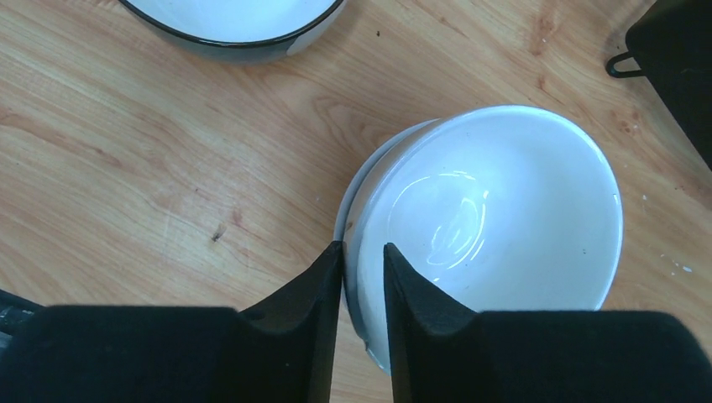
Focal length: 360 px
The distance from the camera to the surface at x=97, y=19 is 0.182m.
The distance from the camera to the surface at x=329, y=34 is 0.205m.
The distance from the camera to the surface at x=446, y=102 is 0.222m.
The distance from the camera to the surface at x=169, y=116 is 0.192m.
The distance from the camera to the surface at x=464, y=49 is 0.221m.
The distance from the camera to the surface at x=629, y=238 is 0.258m.
